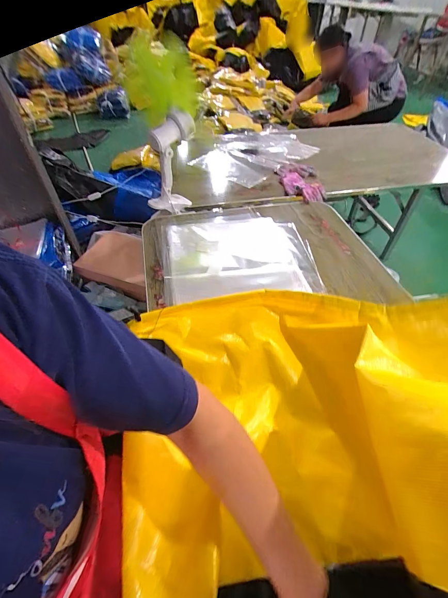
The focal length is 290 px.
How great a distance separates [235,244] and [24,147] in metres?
0.85

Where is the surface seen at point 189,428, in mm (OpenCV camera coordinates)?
(-37, 137, 307)

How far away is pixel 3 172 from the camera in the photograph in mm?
1082

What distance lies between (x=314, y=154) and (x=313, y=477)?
3.949 ft

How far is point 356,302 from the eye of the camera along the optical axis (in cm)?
55.2

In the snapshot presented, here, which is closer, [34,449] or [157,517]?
[34,449]

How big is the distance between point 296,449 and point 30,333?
392 millimetres

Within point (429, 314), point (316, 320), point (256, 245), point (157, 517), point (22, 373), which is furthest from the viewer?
point (256, 245)

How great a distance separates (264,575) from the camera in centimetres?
34.0

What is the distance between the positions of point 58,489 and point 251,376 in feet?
1.12

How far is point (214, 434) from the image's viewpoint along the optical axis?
1.007ft

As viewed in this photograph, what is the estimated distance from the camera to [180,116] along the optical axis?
78.1cm

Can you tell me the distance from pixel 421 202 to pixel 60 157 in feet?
6.64

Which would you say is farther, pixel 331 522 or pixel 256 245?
pixel 256 245

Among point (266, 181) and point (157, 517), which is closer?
point (157, 517)

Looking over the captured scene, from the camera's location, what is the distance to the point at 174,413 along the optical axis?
11.43 inches

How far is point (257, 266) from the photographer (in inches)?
28.58

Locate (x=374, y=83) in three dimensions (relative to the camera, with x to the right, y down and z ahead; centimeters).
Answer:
(100.1, -142.5, 192.3)

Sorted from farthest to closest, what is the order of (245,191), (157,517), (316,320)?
(245,191) > (316,320) > (157,517)

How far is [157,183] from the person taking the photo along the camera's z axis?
6.753 ft

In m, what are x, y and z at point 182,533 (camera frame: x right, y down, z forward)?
(-0.048, 0.275, 0.341)

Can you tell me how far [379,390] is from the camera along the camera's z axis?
1.074ft

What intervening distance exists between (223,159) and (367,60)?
1.50 m
